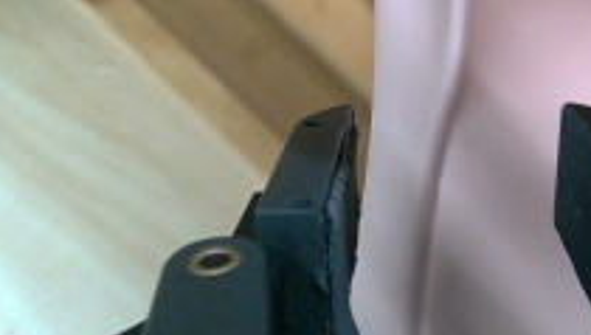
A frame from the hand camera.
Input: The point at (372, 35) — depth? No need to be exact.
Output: Looks like 18 cm.
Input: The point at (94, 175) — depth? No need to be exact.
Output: Looks like 36 cm.
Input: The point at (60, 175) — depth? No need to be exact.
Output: Looks like 36 cm.
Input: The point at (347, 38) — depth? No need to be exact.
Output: Looks like 18 cm.
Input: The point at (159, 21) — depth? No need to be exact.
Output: Looks like 38 cm.
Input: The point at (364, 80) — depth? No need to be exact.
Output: Looks like 18 cm.
